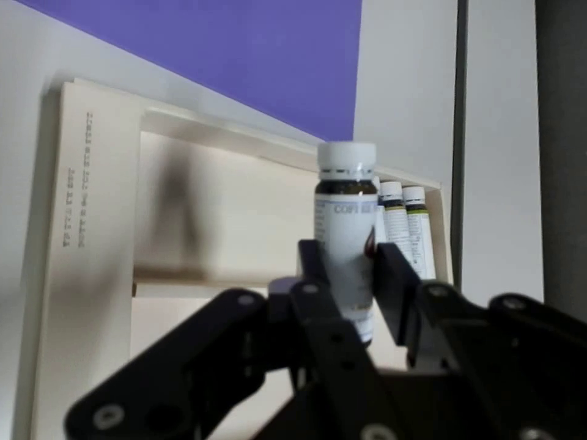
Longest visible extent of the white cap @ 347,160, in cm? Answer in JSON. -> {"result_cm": 2.2}
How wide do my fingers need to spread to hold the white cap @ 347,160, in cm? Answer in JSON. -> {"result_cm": 1.4}
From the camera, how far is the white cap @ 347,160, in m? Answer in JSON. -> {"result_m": 0.162}
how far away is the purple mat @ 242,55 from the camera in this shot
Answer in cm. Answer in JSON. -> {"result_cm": 30.1}
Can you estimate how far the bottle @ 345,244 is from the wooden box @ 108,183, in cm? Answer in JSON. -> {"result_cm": 11.2}
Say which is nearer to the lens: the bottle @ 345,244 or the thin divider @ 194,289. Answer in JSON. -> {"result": "bottle"}
